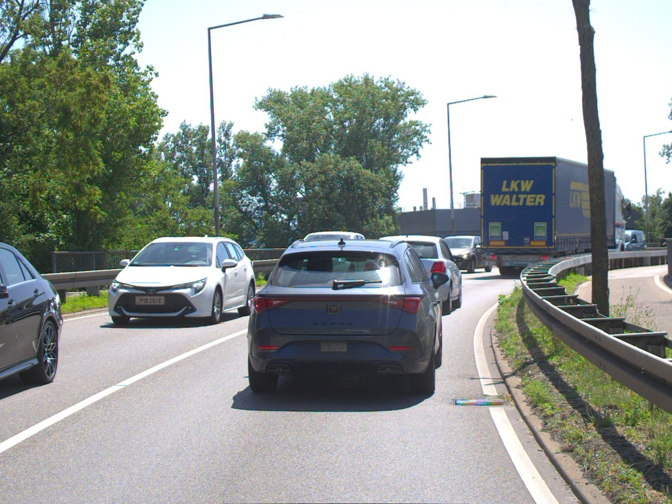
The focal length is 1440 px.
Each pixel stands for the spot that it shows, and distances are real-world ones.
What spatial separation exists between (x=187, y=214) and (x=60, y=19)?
9715mm

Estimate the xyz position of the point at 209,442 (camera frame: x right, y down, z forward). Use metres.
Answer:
(-0.91, 1.36, 10.39)

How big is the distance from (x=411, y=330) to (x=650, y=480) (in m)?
4.59

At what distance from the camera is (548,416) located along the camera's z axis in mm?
11198

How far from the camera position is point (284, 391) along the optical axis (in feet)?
43.6

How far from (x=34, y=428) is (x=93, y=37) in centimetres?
3085

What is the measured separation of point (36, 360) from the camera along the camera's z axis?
573 inches

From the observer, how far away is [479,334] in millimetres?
20541

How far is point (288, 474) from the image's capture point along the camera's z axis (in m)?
9.11

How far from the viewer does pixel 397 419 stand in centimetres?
1167

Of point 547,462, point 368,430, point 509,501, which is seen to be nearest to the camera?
point 509,501

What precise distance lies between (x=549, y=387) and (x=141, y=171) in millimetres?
28231

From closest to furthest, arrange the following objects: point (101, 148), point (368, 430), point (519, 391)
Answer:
point (368, 430), point (519, 391), point (101, 148)

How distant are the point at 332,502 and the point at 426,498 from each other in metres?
0.56

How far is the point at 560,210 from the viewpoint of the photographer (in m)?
47.7

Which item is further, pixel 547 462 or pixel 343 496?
pixel 547 462

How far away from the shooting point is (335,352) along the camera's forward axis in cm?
1229

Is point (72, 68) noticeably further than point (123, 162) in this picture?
No

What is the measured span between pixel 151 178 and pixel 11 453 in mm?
30846

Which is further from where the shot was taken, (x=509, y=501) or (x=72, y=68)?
(x=72, y=68)

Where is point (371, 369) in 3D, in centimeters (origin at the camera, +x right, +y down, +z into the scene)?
(30, 99, 1225)

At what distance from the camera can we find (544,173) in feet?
157

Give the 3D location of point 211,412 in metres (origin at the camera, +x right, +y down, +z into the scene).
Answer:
(-1.06, 1.35, 12.17)
